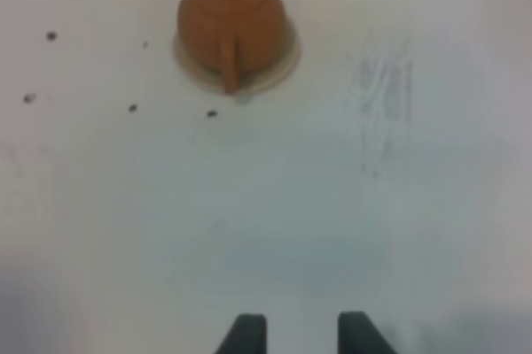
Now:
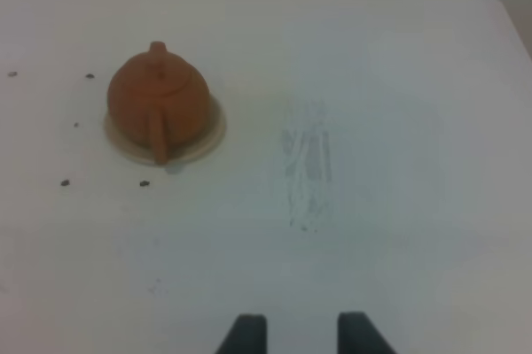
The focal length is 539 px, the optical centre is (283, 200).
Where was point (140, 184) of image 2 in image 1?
[207, 114]
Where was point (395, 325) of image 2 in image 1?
[468, 283]
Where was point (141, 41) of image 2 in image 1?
out of view
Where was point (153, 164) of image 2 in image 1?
[223, 91]
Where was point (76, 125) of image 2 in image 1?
[145, 44]
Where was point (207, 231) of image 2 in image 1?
[275, 167]
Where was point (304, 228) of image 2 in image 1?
[377, 171]
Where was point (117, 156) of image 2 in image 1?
[186, 81]
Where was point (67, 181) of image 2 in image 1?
[135, 106]
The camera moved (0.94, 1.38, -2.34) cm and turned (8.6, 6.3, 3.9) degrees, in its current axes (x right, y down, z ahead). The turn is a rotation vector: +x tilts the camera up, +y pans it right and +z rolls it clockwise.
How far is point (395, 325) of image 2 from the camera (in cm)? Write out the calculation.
In image 1: (468, 283)
Lens distortion: small
With the camera's turn undone = (468, 283) rotated by (-8.6, -6.3, -3.9) degrees = (417, 353)
Disparity in y = 353 - 325 = 28 px
Pixels from centre = 353 - 200 = 153 px
Depth = (focal length × move down - pixels from centre × move ahead) / disparity = (539 × 1.38 - 153 × (-2.34)) / 28 = (743.82 - (-358.02)) / 28 = 1101.84 / 28 = 39.4 cm
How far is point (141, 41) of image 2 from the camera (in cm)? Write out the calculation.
In image 1: out of view, so can't triangulate
Depth by eye ≈ 57.3 cm
